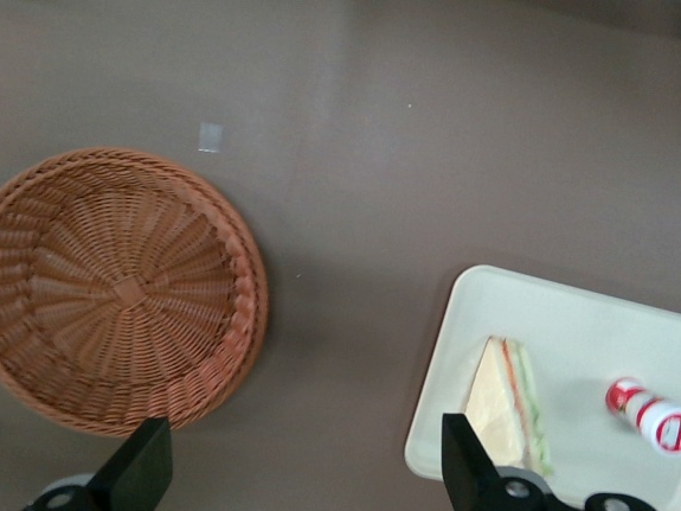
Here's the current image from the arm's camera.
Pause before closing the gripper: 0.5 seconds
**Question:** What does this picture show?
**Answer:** Two black gripper fingers reach in over a grey surface holding a round woven basket and a pale tray with a sandwich wedge and a small red-and-white cylindrical item on it.

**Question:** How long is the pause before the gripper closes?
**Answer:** 0.5 seconds

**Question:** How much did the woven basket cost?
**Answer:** Can't tell from the photo.

**Question:** How far is it from the sandwich located at (511, 402) over to the basket located at (115, 289)?
**Answer:** 0.440 m.

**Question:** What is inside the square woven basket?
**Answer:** The basket is round, and it's empty.

